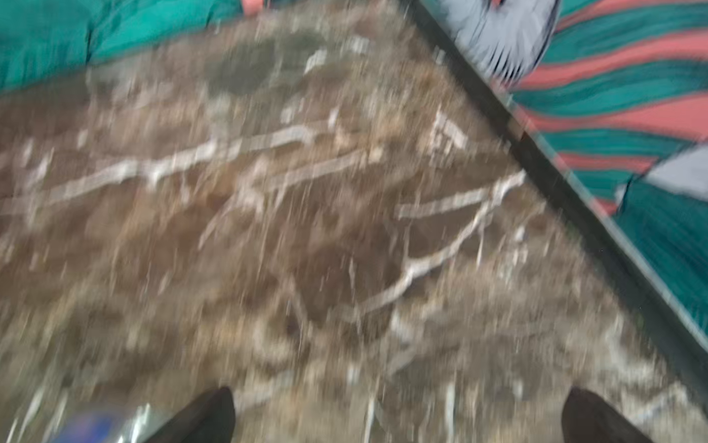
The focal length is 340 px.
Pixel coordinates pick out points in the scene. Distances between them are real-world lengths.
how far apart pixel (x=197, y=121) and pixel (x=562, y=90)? 34.0 centimetres
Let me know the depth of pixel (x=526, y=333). 23.1 centimetres
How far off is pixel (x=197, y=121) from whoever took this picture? 33.3 centimetres
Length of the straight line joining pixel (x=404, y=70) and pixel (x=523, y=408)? 29.2 centimetres
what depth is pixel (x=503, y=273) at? 24.9 centimetres
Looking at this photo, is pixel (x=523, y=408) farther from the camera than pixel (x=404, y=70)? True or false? False
